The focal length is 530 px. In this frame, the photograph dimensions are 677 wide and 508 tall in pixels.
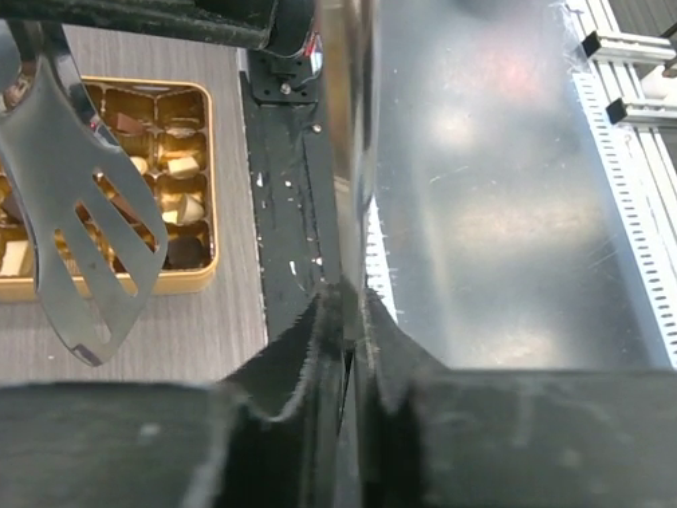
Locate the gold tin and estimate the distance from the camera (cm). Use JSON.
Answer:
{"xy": [7, 290], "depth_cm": 39.7}

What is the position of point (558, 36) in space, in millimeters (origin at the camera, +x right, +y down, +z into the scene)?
(318, -314, 733)

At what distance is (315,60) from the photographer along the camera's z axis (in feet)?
1.922

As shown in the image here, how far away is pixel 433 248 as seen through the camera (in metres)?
0.557

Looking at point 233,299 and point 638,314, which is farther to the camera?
point 638,314

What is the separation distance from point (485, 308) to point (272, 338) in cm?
22.6

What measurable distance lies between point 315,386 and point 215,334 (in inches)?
15.98

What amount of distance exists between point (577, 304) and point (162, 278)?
443mm

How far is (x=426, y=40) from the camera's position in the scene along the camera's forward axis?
654 mm

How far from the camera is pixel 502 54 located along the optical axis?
2.252 ft

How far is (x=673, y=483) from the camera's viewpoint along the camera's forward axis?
0.031 metres

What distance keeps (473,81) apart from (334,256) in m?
0.314

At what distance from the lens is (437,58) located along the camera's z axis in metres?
0.650

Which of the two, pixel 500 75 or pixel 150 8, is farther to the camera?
pixel 500 75

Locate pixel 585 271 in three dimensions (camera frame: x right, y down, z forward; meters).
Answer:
(0.289, 0.020, 0.606)

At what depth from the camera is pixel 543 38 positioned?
72.3cm

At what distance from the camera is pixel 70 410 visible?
34 millimetres

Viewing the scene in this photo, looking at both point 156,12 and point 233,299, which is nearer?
point 156,12
